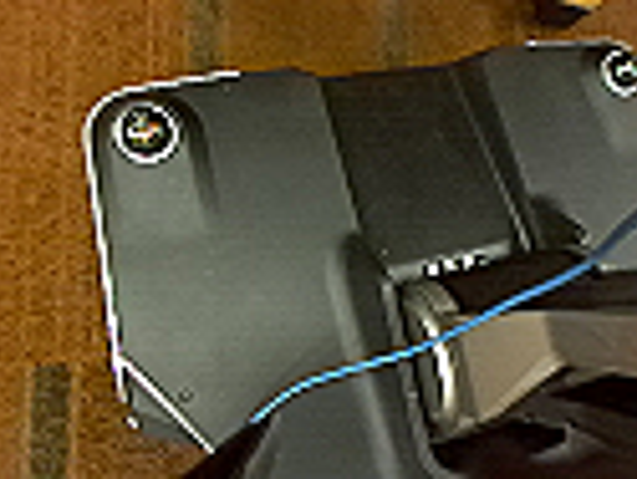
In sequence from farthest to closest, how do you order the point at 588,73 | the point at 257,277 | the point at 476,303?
the point at 588,73, the point at 257,277, the point at 476,303

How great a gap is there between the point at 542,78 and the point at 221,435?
0.506 meters

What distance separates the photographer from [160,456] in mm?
660

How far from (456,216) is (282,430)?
0.898 ft

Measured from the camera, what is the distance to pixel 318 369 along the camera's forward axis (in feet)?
1.298

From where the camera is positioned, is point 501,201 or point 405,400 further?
point 501,201

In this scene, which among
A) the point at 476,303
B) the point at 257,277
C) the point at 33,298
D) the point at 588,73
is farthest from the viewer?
the point at 33,298

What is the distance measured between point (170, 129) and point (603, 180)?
0.464 meters

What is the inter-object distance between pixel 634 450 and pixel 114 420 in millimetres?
634

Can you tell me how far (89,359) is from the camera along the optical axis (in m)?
0.664

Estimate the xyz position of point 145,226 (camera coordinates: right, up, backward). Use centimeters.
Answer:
(-15.1, 1.1, -41.3)

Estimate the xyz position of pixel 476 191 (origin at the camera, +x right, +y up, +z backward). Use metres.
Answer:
(0.175, 0.054, -0.501)

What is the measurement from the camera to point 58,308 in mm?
666

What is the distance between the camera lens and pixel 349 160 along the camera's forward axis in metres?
0.490

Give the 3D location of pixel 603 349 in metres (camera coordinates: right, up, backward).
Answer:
(0.142, -0.055, -0.222)

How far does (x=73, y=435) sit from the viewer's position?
2.130 feet

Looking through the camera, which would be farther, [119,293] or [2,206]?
[2,206]

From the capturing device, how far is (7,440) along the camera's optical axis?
0.639 m

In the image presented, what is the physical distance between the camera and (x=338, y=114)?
507mm

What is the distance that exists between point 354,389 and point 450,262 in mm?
168

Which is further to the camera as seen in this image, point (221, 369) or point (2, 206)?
point (2, 206)

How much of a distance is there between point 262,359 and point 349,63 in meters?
0.566

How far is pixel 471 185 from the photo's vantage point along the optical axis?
50.2 cm
